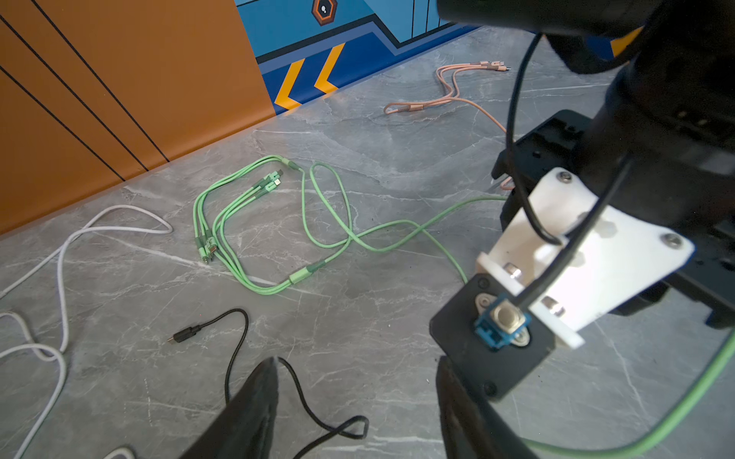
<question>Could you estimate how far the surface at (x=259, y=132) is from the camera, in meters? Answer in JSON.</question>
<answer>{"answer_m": 0.437}</answer>
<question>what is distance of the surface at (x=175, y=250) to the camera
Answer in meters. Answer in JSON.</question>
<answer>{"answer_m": 0.319}</answer>
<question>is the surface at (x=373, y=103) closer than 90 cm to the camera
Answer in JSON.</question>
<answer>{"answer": true}</answer>
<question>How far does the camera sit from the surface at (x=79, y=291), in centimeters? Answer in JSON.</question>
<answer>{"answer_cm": 29.9}</answer>
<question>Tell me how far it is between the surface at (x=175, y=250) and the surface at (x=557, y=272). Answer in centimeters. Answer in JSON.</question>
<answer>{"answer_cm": 37.6}</answer>
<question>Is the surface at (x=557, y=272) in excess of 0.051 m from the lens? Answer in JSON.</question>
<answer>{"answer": true}</answer>
